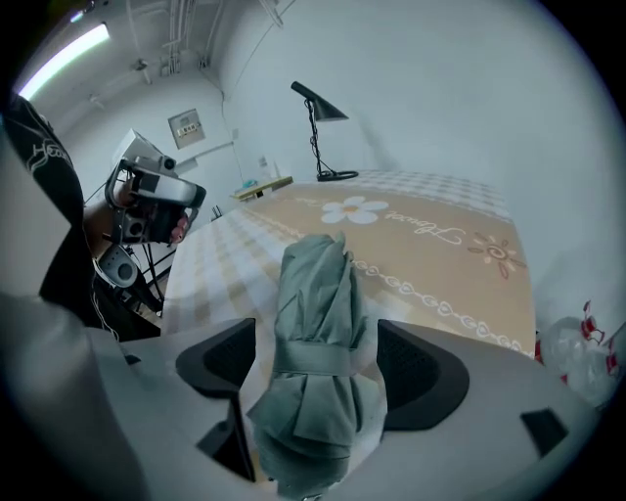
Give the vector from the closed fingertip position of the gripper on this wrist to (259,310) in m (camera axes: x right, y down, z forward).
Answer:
(-0.067, 0.033, 0.082)

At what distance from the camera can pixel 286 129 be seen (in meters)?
1.072

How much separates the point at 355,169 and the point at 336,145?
0.204 meters

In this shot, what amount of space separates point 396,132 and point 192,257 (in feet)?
3.198

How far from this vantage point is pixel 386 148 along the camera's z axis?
2.036 ft

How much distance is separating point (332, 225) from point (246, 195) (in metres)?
1.306

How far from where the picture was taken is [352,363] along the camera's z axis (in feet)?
0.380

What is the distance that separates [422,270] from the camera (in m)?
0.178

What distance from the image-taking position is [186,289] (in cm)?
26.1

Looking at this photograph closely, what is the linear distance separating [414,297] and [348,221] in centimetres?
21.6

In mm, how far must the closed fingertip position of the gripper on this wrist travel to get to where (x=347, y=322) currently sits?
36

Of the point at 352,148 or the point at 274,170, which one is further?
the point at 274,170

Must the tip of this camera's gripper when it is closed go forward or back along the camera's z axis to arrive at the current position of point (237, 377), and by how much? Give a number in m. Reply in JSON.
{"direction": "back", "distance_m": 0.050}

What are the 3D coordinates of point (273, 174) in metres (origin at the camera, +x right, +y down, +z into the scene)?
(-0.466, -0.861, 1.591)

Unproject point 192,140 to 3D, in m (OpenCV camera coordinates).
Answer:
(-1.898, -1.692, 1.606)

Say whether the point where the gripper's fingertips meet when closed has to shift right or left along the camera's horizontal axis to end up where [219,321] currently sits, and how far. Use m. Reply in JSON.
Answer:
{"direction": "left", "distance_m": 0.131}

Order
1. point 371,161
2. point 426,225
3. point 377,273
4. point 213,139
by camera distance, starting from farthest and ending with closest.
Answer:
point 213,139 → point 371,161 → point 426,225 → point 377,273

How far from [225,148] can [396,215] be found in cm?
285.3

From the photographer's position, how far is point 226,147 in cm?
198.1

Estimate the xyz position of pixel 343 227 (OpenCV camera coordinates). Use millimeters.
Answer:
(66, -45, 312)

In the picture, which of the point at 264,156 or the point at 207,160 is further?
the point at 207,160

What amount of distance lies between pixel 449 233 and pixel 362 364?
0.268 metres

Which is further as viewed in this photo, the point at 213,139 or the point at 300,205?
the point at 213,139

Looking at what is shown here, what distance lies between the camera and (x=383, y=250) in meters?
0.228

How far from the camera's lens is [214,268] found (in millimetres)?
300

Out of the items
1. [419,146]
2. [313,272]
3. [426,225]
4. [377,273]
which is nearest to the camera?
[313,272]

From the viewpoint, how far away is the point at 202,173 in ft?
6.344
